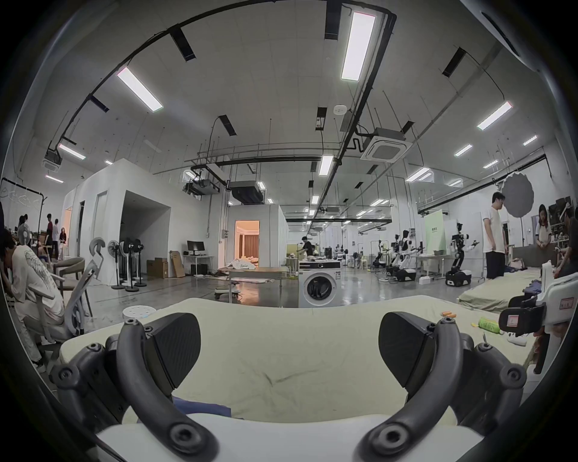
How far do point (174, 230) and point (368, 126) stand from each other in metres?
7.70

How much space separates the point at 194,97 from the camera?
139.40 inches

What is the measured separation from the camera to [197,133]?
17.552ft

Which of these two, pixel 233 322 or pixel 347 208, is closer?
pixel 233 322

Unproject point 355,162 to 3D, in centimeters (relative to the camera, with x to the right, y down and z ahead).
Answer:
(328.7, -341.9, 765.1)

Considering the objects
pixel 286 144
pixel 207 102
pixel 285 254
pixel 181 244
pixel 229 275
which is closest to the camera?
pixel 229 275

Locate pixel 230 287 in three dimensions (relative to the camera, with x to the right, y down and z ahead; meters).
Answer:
(-0.914, 0.875, 2.467)

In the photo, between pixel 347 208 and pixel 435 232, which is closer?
pixel 435 232

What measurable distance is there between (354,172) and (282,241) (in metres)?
5.36

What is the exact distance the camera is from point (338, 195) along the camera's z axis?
9.55 m

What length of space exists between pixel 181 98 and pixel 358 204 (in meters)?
9.61

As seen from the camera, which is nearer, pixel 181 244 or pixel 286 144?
pixel 181 244

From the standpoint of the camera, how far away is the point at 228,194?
293.77 inches

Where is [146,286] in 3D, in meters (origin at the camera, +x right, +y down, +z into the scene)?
(-3.561, 1.371, 3.127)

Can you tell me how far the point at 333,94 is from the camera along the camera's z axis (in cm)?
385.4

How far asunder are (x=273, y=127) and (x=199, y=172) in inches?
138.65

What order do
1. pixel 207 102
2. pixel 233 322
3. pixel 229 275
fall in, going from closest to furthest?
pixel 233 322
pixel 229 275
pixel 207 102

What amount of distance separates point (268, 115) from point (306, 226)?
19.294 ft

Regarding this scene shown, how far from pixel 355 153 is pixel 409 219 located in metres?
3.83

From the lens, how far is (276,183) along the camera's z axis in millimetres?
9616

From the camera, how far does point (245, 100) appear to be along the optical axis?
406.7 centimetres

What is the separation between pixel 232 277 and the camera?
2319mm

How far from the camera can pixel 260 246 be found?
7.36 meters
